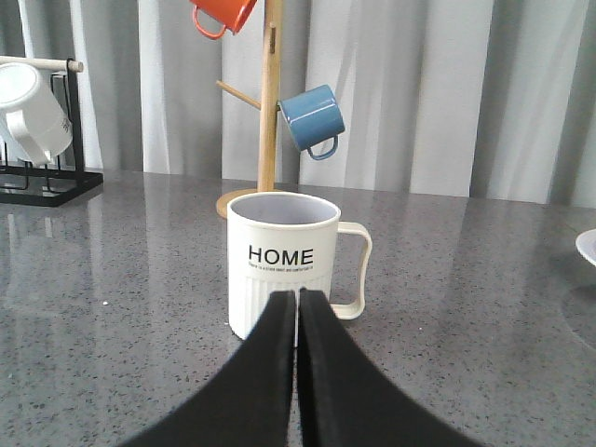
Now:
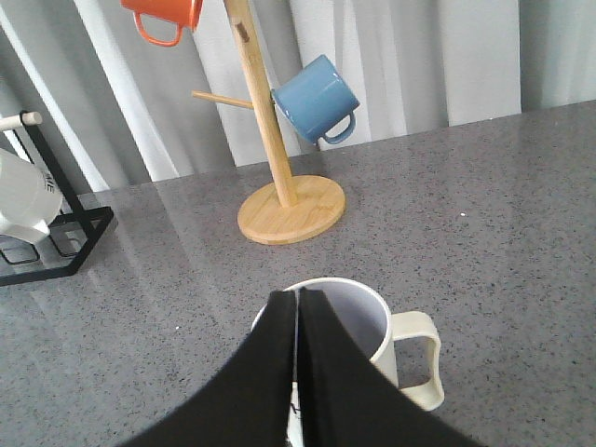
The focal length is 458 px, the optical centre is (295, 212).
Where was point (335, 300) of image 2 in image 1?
[297, 218]
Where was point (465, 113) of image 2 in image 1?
[424, 185]
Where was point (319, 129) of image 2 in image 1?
[309, 140]
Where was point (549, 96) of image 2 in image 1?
[493, 190]
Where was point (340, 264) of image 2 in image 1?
hidden
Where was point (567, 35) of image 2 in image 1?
[513, 143]
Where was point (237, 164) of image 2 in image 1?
[224, 177]
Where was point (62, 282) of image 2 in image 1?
[41, 210]
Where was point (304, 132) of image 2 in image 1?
[296, 138]
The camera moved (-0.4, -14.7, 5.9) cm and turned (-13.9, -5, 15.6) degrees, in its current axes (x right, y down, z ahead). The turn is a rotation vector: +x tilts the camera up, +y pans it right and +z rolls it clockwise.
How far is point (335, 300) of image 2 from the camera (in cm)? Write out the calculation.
In image 1: (297, 218)
Lens distortion: small
Corrected for the turn = (297, 218) rotated by (13.9, 5, -15.6) degrees = (324, 100)
Parallax in y = 100 − 300 = -200 px
Pixels from centre = 100 − 212 = -112 px
Depth = (focal length × move down − pixels from centre × move ahead) / parallax = (458 × (-14.7) − (-112) × 5.9) / (-200) = (-6732.6 − (-660.8)) / (-200) = -6071.8 / (-200) = 30.4 cm
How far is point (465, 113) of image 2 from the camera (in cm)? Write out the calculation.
In image 1: (424, 185)
Lens distortion: small
Corrected for the turn = (424, 185) rotated by (13.9, 5, -15.6) degrees = (448, 25)
Parallax in y = 25 − 113 = -88 px
Pixels from centre = 25 − 212 = -187 px
Depth = (focal length × move down − pixels from centre × move ahead) / parallax = (458 × (-14.7) − (-187) × 5.9) / (-88) = (-6732.6 − (-1103.3)) / (-88) = -5629.3 / (-88) = 64.0 cm
